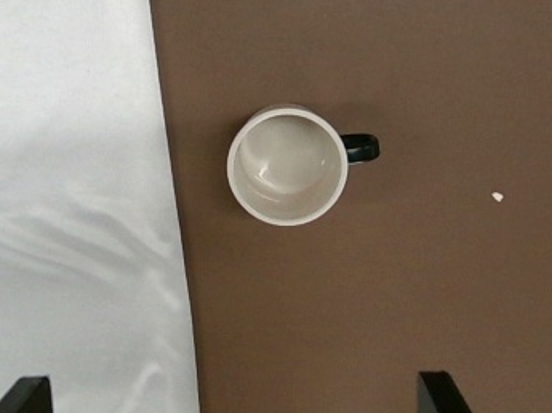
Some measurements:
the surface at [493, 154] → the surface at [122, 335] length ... 39.3 centimetres
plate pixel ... plate not visible
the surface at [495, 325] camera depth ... 61.1 centimetres
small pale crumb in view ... yes
